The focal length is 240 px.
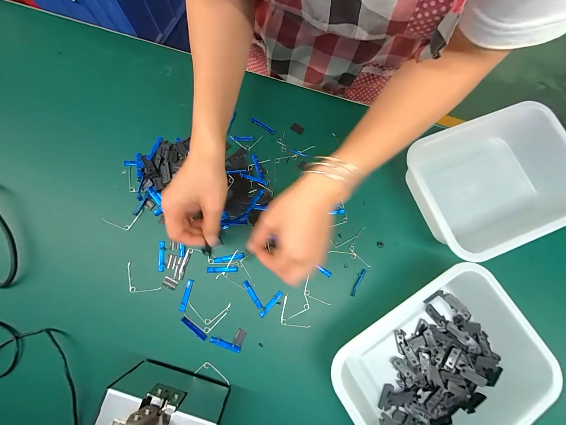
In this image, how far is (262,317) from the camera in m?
0.350

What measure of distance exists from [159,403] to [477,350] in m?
0.420

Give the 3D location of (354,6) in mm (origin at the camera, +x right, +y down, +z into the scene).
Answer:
(67, -193, 226)

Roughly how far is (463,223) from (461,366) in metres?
0.209

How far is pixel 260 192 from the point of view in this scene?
382 mm

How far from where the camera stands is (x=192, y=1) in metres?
0.280

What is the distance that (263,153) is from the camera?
39.9cm

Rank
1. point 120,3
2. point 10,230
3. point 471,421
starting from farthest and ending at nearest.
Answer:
point 120,3, point 10,230, point 471,421

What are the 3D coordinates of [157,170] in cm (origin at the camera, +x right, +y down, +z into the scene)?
(-19.9, -6.7, 38.2)

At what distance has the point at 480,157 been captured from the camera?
0.411m

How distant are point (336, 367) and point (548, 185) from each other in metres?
0.425

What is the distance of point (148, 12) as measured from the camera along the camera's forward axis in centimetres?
86.9

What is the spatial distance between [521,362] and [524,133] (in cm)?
34.5

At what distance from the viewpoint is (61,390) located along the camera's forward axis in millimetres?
426

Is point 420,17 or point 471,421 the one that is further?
point 471,421

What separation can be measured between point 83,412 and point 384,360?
41.6 centimetres

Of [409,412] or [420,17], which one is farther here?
[409,412]

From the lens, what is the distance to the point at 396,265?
366 mm

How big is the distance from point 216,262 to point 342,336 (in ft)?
0.698

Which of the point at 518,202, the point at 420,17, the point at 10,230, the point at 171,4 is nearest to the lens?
the point at 420,17

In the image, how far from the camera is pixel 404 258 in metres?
0.368

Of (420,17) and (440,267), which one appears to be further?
(440,267)

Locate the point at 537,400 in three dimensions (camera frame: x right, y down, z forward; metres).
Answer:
(0.305, 0.226, 0.289)
